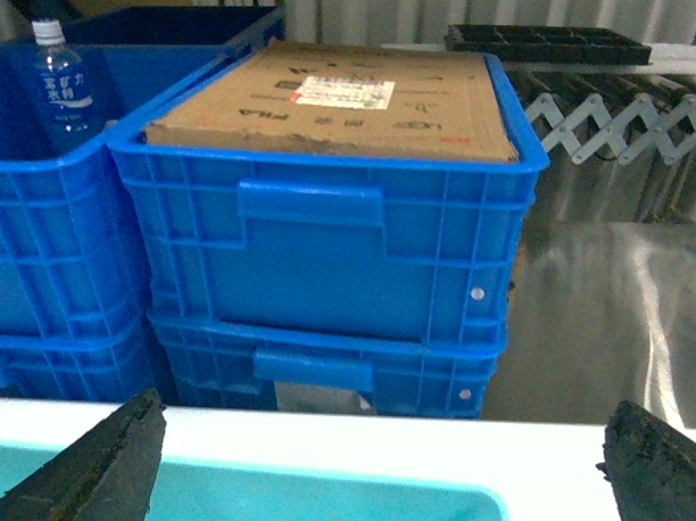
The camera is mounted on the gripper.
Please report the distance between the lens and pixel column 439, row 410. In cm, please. 46.8 cm
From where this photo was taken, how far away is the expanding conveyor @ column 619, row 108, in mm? 1133 mm
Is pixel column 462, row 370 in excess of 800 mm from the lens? no
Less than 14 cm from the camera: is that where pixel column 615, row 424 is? yes
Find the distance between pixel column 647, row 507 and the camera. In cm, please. 8.7 cm
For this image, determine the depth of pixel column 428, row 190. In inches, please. 14.5 in
